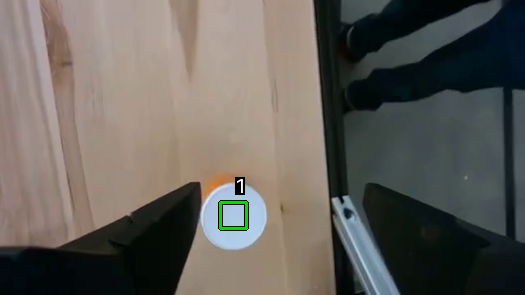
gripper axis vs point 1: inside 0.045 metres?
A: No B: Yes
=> A
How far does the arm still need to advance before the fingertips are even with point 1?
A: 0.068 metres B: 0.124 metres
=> A
